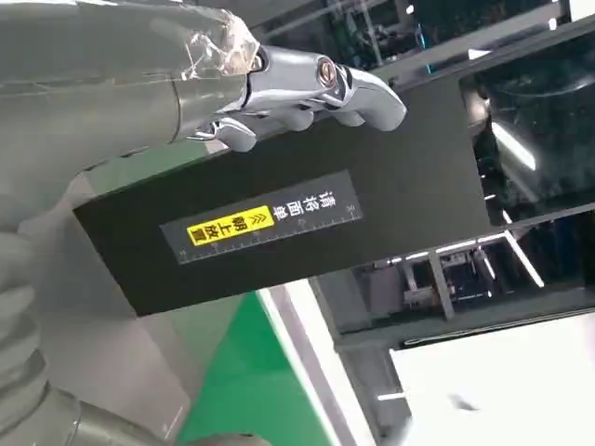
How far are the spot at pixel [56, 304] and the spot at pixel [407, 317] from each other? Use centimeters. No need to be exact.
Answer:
304 cm
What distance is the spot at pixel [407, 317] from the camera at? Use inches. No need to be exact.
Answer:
124 in
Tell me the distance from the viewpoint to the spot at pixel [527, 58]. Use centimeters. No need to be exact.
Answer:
31 cm
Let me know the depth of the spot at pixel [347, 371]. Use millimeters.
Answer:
3402 mm
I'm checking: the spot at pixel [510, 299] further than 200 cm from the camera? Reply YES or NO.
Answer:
YES
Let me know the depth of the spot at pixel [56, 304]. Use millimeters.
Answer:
391 mm
